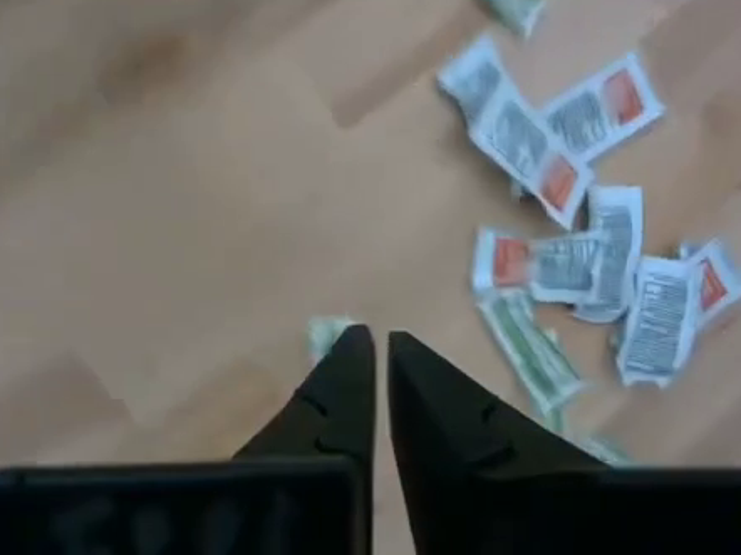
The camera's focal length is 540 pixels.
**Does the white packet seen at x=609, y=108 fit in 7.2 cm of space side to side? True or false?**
True.

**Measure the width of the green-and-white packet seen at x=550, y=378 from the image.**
Approx. 2.1 cm.

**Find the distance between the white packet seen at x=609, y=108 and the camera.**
Approx. 24.2 cm.

